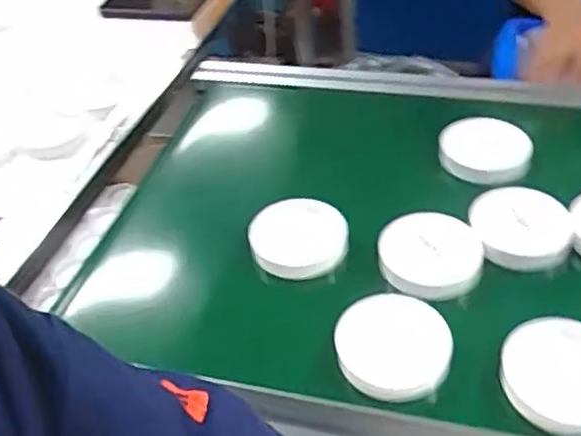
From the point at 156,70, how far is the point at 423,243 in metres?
0.687

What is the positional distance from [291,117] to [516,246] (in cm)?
34.2

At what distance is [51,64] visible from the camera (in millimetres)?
1007

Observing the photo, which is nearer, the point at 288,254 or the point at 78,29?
the point at 288,254

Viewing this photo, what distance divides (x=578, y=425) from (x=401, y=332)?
12.6cm

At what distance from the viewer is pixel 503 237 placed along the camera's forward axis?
0.541 m

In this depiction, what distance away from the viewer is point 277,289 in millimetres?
895

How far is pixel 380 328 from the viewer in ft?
1.572

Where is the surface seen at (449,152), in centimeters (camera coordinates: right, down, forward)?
(14.7, -6.1, 62.3)

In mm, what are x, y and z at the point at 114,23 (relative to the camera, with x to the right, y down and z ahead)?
(-268, -296, 1042)

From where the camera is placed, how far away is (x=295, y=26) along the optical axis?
2.588 m

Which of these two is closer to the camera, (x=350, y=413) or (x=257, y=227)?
(x=350, y=413)

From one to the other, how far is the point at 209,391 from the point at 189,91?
603 mm

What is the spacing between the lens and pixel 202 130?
84.6 centimetres

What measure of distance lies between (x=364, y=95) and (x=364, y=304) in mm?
338

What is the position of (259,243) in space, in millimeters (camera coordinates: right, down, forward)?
(-25, 21, 560)

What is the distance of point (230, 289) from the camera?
91.3 cm

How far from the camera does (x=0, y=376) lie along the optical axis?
7.27 inches

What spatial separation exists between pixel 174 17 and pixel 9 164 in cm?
36.0

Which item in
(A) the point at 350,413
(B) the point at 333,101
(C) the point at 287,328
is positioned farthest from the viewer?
(C) the point at 287,328

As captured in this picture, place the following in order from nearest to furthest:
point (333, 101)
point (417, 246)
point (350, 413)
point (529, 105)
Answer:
point (350, 413)
point (417, 246)
point (529, 105)
point (333, 101)

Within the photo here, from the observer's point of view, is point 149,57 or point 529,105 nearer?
point 529,105

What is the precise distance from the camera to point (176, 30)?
1.026m
